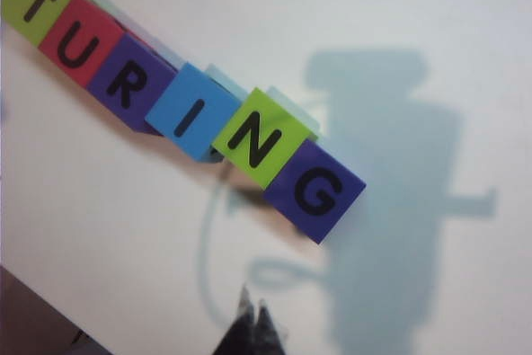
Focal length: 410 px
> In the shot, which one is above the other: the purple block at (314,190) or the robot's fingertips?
the purple block at (314,190)
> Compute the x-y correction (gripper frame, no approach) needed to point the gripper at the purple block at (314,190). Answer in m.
right: 0.020m, down: 0.077m
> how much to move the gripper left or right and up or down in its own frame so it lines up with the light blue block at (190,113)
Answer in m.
left: 0.065m, down: 0.041m
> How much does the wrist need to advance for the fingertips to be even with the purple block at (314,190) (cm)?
15.3cm
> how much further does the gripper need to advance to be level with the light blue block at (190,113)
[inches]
7.6in
